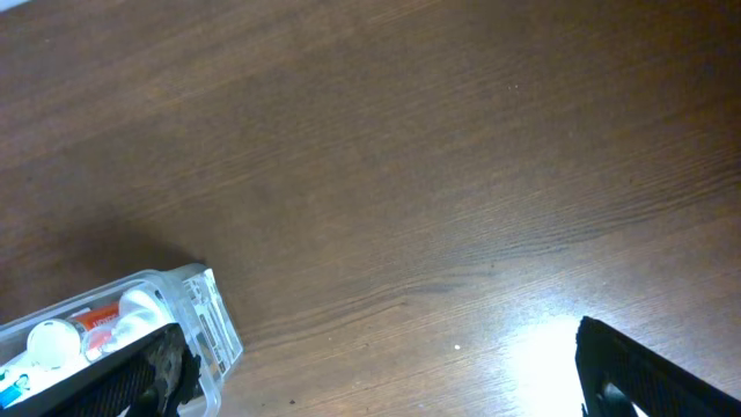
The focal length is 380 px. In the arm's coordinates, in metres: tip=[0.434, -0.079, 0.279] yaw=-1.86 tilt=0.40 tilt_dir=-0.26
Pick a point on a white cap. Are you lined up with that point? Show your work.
White cap: pixel (52, 343)
Going straight down, the gripper lands at: (372, 233)
Offset right in the image ≈ -0.214 m
Offset up in the image ≈ -0.063 m
Image right, in the arm's axes = (cos(yaw), sin(yaw)) = (cos(-1.86), sin(-1.86)) = (-0.285, -0.958)
Image up, in the arm's axes = (-sin(yaw), cos(yaw)) = (0.958, -0.285)
Move = offset right × image right + offset up × image up = -0.214 × (-0.285, -0.958) + (-0.063) × (0.958, -0.285) = (0.001, 0.223) m
Target = tip + move = (0.434, -0.079) + (0.001, 0.223) = (0.435, 0.144) m
Distance to move = √(0.001² + 0.223²) = 0.223 m
Lined up (within 0.02 m)? 0.223 ≥ 0.02, so no
